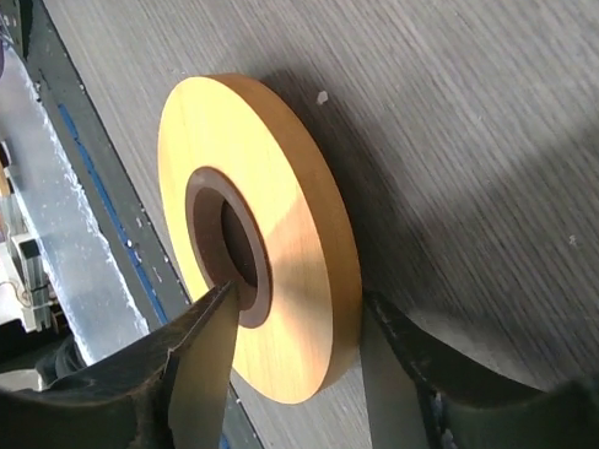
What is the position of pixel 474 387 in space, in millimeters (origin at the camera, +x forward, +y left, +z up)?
(72, -27, -25)

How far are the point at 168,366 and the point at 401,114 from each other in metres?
0.086

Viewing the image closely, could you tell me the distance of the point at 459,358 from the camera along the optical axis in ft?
0.292

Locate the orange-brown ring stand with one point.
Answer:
[279, 193]

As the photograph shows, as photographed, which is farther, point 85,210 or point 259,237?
point 85,210

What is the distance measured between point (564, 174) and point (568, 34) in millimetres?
27

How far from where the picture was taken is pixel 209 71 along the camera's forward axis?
0.649 feet

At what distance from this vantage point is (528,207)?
0.108 metres

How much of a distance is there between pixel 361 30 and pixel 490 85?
0.041 metres

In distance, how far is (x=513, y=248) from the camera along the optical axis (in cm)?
11.3

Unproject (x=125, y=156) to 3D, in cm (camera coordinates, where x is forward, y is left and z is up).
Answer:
(31.3, 11.2, 4.4)

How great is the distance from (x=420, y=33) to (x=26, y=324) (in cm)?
110.8

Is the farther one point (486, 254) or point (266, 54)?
point (266, 54)

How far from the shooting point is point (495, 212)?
11.4cm

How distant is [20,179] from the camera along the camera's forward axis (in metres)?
0.686

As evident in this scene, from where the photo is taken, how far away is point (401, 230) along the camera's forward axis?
0.140m

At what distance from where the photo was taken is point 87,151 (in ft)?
1.236

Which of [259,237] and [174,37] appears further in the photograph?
[174,37]
